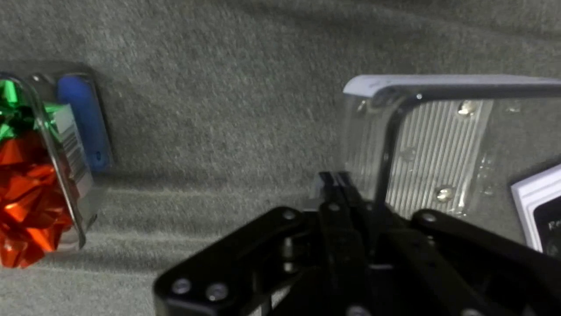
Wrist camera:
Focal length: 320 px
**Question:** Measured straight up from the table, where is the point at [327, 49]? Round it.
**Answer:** 0 cm

